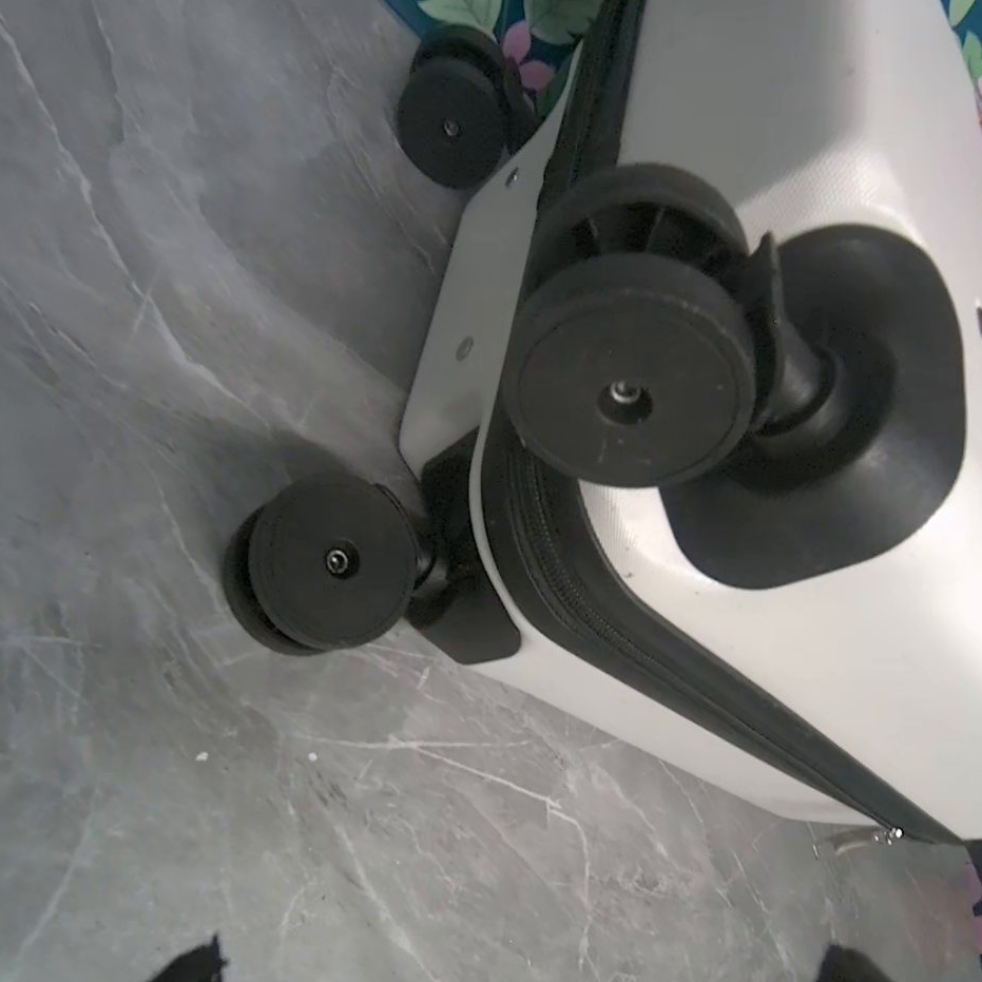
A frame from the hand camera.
Q: Cropping away the half of the image without the luggage @ [768, 532], which half would be kept, left or right?
A: Right.
Q: Suppose I mirror this picture across its vertical axis. Would the luggage @ [768, 532] then appear on the right or left?
A: Left.
